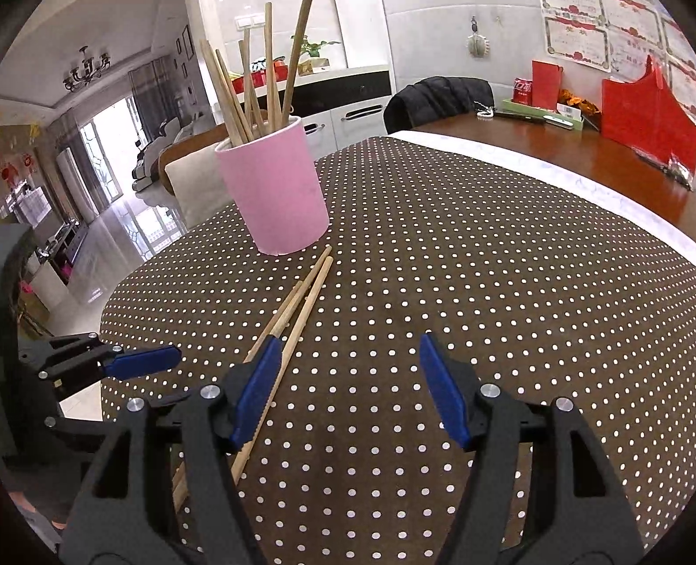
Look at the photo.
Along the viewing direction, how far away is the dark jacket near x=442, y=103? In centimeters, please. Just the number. 63.8
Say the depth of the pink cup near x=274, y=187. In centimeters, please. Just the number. 19.9
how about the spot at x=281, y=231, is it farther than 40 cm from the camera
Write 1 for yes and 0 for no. 0
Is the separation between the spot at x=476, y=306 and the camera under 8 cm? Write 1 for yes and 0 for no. 0
